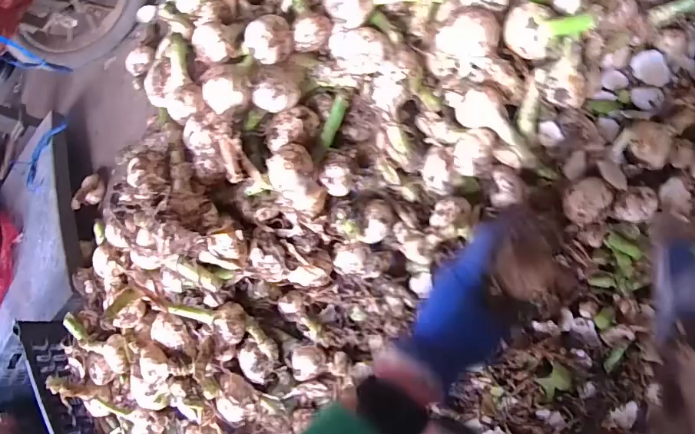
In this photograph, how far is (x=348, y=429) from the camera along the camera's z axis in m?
0.328

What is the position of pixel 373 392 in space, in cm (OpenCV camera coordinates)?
(1.3, 13.1, 34.3)

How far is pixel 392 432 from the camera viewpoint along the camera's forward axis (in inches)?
13.05

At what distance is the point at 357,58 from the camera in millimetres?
451

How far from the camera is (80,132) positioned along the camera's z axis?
0.925m

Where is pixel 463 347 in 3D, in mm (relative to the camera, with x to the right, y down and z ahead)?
(87, 103, 354)

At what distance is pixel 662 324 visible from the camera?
0.342 metres

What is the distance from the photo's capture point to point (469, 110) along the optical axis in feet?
1.588

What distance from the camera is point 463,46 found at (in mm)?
434

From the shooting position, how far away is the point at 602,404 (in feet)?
1.443

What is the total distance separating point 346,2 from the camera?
424 mm

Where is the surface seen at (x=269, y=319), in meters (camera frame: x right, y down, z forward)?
(-0.106, 0.127, 0.594)
